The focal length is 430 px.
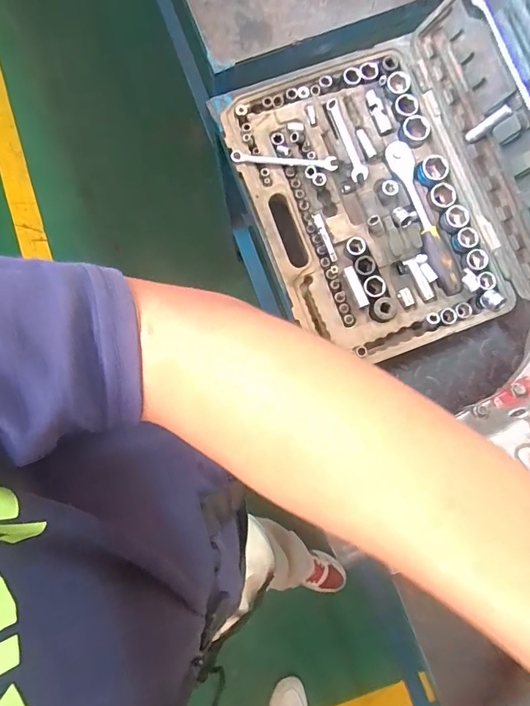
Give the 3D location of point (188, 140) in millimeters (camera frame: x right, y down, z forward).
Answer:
(-232, -646, 1302)

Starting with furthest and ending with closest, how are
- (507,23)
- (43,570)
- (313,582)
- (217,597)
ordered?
(313,582), (507,23), (217,597), (43,570)

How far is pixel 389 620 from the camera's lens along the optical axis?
1.202 metres

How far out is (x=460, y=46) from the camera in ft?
2.186

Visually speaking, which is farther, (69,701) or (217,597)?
(217,597)

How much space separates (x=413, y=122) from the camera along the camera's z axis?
690 mm

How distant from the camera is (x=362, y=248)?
655 millimetres

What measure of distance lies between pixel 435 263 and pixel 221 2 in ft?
1.968

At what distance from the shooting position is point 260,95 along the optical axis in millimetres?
680

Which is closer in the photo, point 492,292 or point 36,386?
point 36,386

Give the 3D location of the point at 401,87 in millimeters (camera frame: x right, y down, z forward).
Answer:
(221, -431, 694)

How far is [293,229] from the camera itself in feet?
2.228

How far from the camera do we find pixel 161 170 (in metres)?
1.391

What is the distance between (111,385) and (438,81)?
0.769 m

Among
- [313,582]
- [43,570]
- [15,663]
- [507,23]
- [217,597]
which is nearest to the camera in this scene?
[15,663]

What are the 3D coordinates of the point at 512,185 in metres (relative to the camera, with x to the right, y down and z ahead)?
(0.397, -0.269, 0.685)

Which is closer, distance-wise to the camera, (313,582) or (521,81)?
(521,81)

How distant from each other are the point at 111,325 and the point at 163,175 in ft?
4.495

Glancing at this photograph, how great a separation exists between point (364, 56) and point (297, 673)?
1465 millimetres

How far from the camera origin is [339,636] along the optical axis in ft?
4.004

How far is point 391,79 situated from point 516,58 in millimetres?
177

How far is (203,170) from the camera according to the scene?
1376 mm

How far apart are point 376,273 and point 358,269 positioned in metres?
0.030
